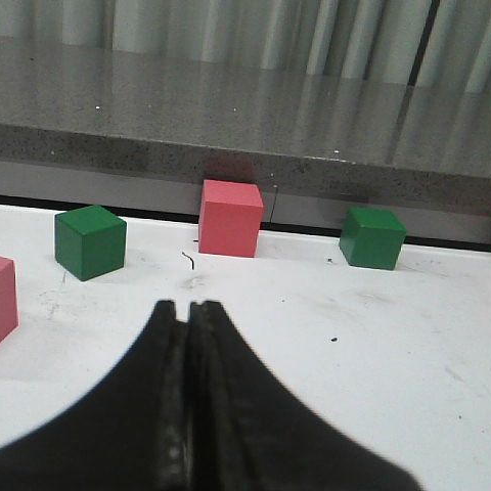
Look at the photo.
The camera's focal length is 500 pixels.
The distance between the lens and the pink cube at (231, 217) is 20.0 in.
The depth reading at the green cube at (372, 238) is 20.6 in.
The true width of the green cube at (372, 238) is 2.6 in.
